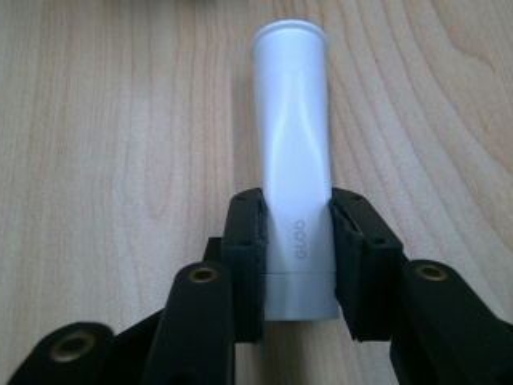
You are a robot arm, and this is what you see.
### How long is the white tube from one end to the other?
Roughly 7.4 cm

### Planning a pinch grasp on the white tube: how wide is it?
Roughly 1.6 cm

